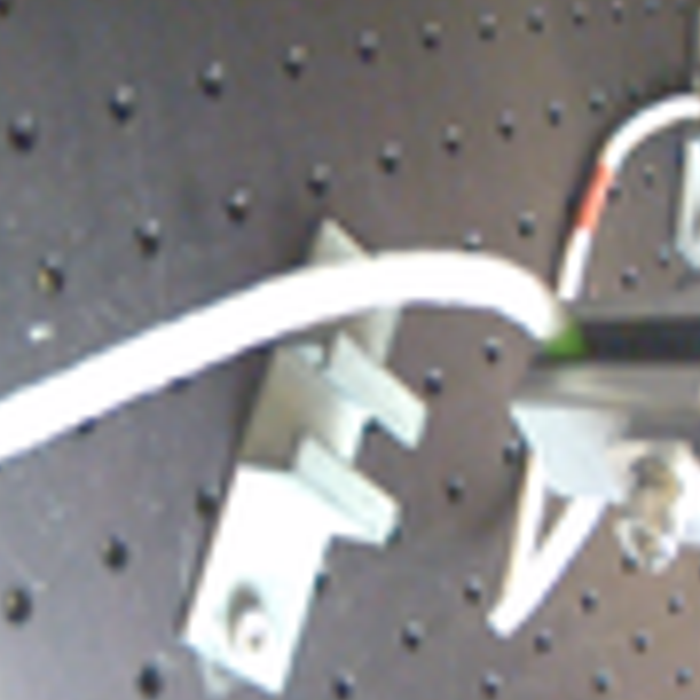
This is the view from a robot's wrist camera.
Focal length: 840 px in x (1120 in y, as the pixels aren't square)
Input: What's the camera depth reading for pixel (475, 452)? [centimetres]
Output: roughly 24.3 centimetres
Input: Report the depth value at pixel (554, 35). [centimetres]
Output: roughly 27.4 centimetres
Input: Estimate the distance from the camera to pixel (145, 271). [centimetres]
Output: roughly 18.9 centimetres
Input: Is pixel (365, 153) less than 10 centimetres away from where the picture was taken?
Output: no
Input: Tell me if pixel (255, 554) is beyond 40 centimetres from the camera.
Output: no
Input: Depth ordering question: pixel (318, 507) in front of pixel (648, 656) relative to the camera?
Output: yes
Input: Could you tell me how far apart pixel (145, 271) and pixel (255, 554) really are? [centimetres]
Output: roughly 5.6 centimetres
